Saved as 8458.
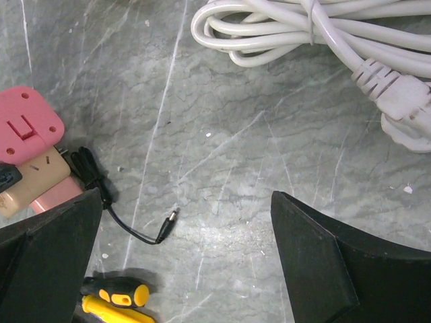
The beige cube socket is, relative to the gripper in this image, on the left.
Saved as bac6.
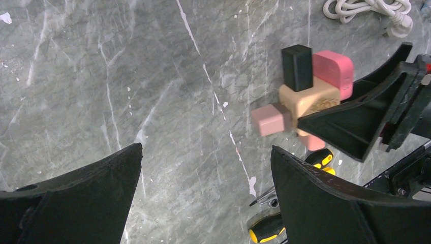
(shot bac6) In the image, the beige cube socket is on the right.
